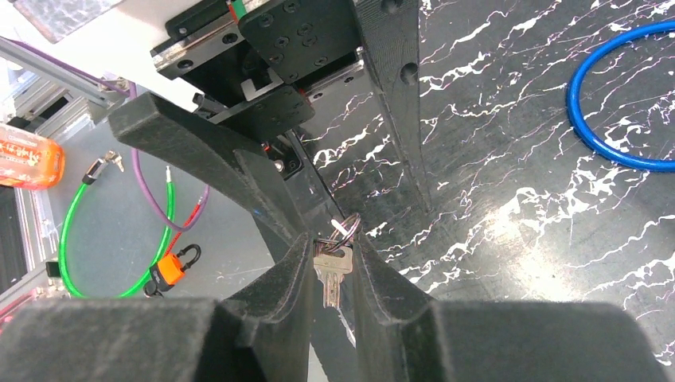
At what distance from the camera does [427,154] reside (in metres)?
0.462

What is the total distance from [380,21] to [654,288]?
0.420 metres

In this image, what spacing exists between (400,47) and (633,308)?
401 mm

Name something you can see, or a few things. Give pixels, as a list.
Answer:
- silver key (329,278)

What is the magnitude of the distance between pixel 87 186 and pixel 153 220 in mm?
190

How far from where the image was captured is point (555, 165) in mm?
408

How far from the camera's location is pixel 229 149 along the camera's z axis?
0.518 ft

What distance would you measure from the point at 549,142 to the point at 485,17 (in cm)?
20.1

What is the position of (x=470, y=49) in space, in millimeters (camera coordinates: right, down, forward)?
(184, -200, 474)

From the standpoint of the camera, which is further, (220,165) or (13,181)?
(13,181)

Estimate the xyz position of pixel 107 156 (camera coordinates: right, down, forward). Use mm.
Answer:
(-434, -72, 644)

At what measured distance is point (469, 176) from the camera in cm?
43.8

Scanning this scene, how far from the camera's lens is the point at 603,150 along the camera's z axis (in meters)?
0.389

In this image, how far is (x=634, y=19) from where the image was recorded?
1.365 feet

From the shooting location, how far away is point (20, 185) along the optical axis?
0.645 m

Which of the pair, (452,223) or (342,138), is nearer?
(452,223)

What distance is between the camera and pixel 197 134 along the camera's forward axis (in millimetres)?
137

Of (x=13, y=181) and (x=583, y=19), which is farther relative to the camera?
(x=13, y=181)
